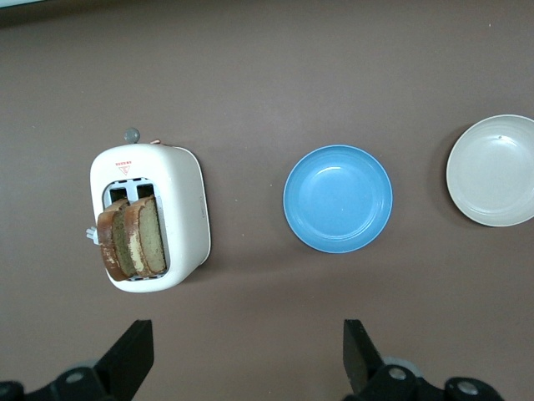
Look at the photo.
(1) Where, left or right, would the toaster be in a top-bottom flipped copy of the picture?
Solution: Left
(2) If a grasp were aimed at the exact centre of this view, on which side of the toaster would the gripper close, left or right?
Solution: Right
